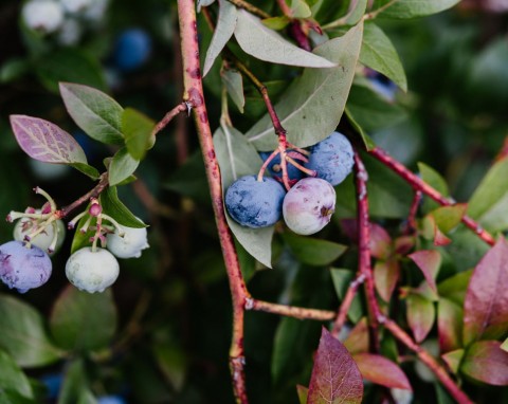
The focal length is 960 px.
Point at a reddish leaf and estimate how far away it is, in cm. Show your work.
Location: (46, 141)
Edges: (11, 123), (86, 162)
Size in the image = sqrt((86 - 11)^2 + (162 - 123)^2) = 85 px
True size: about 2.2 cm
Distance = focal length * true size / size in the image = 960 * 2.2 / 85 = 24.8 cm
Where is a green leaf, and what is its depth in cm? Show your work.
Location: (231, 171)
Edges: (227, 127), (262, 263)
Size in the image = sqrt((262 - 227)^2 + (263 - 127)^2) = 140 px
True size: about 4.1 cm
Distance = focal length * true size / size in the image = 960 * 4.1 / 140 = 28.1 cm
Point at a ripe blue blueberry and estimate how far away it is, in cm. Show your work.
Location: (255, 201)
Edges: (225, 200), (282, 203)
Size in the image = sqrt((282 - 225)^2 + (203 - 200)^2) = 57 px
True size: about 1.5 cm
Distance = focal length * true size / size in the image = 960 * 1.5 / 57 = 25.3 cm
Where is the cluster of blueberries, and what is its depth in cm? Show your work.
Location: (301, 196)
Edges: (234, 219), (352, 160)
Size in the image = sqrt((352 - 234)^2 + (219 - 160)^2) = 132 px
True size: about 3.5 cm
Distance = focal length * true size / size in the image = 960 * 3.5 / 132 = 25.5 cm
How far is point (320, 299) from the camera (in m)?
0.331
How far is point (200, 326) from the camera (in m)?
0.398
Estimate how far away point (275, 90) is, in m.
0.286
